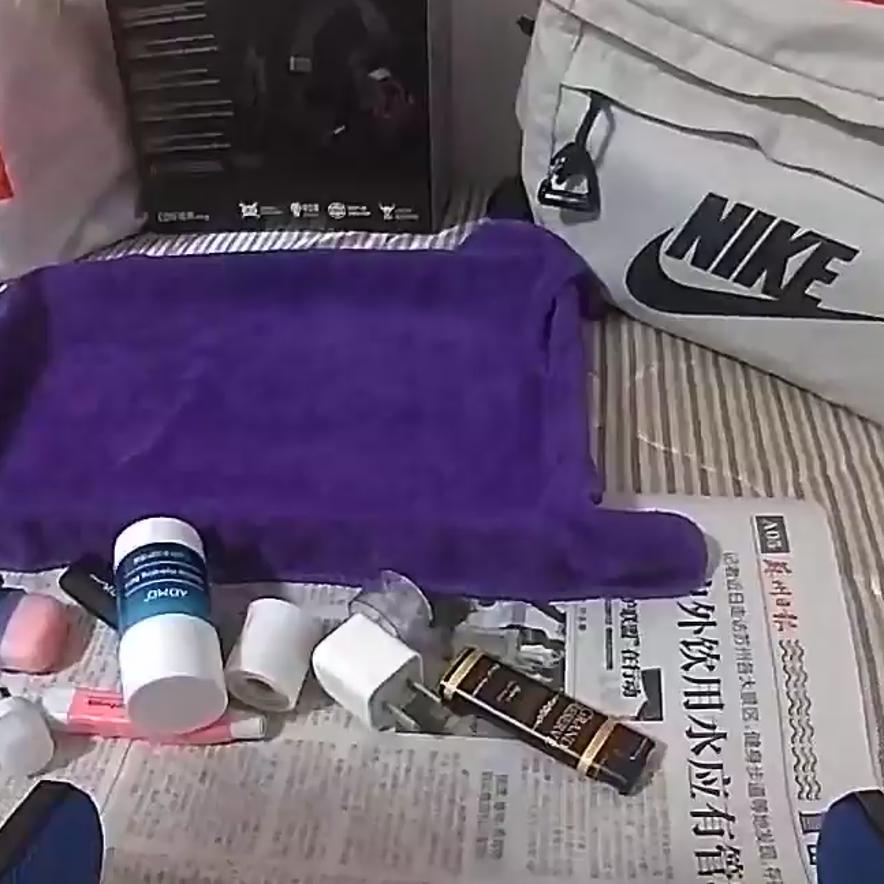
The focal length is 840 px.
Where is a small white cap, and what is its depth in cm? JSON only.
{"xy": [265, 672], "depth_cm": 28.5}
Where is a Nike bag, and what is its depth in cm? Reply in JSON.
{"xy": [835, 191], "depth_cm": 35.2}
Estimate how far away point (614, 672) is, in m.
0.31
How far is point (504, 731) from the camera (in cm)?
29.6
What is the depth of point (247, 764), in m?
0.29
